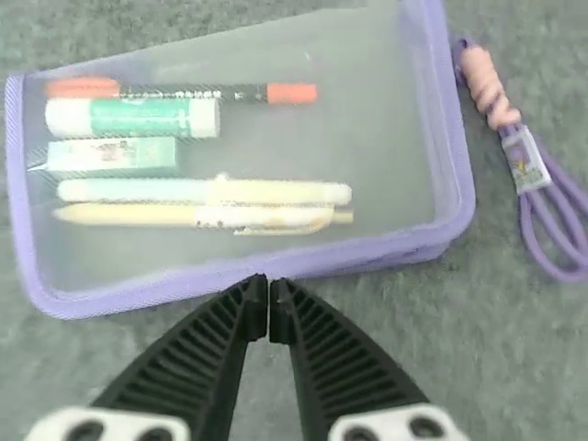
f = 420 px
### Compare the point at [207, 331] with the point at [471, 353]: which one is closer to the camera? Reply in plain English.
The point at [207, 331], I think.

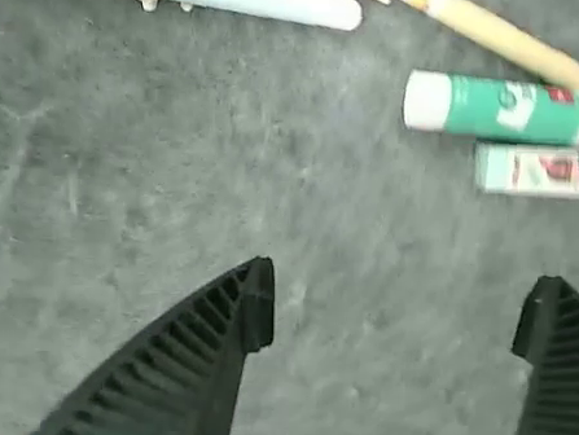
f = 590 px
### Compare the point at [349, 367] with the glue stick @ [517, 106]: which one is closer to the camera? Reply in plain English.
The glue stick @ [517, 106], I think.

